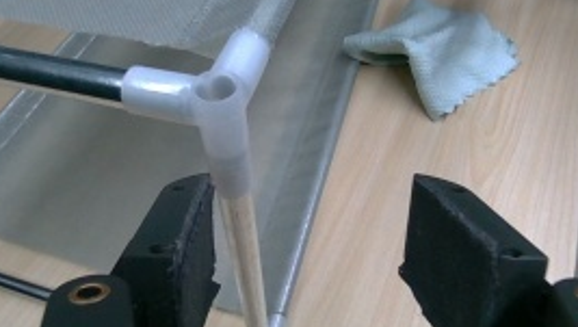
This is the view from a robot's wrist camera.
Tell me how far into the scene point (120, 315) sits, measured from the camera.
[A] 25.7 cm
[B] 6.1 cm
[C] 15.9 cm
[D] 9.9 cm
B
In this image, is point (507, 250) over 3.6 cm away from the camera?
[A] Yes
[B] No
A
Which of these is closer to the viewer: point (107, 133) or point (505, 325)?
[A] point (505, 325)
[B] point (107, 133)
A
